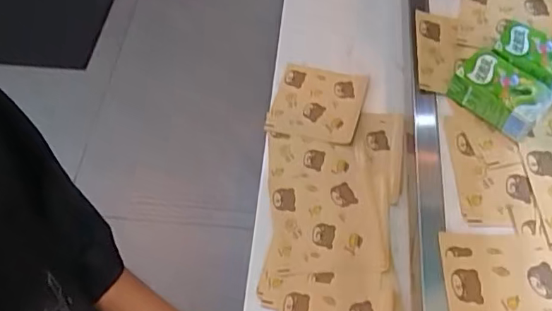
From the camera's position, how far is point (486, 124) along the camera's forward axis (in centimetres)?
66.6

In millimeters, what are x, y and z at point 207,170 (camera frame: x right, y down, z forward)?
(-254, 57, 2002)

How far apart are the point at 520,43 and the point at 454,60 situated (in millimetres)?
83

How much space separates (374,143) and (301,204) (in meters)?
0.151

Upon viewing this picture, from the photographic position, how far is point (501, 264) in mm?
566

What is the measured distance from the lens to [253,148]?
2.009m

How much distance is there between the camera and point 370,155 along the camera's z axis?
0.789m

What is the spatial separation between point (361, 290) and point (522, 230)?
0.204 meters

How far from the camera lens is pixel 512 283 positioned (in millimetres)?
557

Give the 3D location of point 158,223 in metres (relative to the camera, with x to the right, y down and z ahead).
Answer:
(-0.378, 0.217, 1.724)

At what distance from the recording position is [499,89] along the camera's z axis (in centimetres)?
64.5

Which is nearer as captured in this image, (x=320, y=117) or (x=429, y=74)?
(x=429, y=74)

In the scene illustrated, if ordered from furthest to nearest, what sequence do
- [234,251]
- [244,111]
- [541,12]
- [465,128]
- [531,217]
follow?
[244,111] → [234,251] → [541,12] → [465,128] → [531,217]

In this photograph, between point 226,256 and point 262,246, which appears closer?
point 262,246

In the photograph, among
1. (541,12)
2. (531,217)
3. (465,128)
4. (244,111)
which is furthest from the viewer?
(244,111)

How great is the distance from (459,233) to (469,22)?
32.2 cm

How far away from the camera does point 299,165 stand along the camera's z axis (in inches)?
30.87

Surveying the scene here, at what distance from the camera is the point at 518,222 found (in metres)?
0.594

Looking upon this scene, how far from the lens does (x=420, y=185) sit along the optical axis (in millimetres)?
658

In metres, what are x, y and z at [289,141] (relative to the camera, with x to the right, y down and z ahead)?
(0.020, -0.022, 0.810)

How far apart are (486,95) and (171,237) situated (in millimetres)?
1233

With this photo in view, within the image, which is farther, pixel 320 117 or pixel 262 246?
pixel 320 117

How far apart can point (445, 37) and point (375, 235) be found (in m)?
0.295
